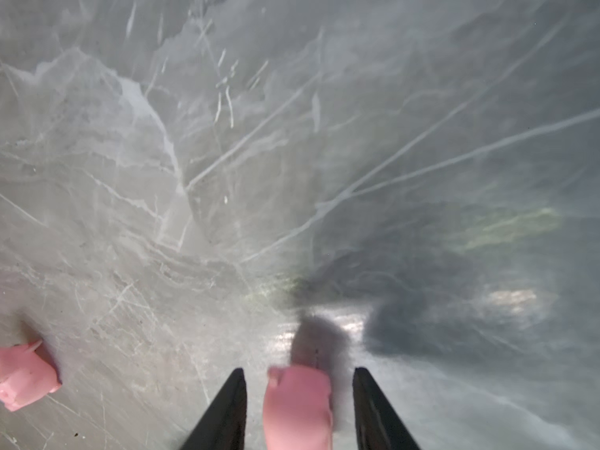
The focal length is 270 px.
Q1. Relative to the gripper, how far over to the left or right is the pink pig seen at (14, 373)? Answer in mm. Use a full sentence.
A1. To line the gripper up with the pink pig seen at (14, 373), it needs to move 188 millimetres to the left.

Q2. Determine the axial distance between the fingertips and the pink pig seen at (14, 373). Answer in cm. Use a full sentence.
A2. Moving straight along its axis, the tool tip reaches the level of the pink pig seen at (14, 373) after 5.9 centimetres.

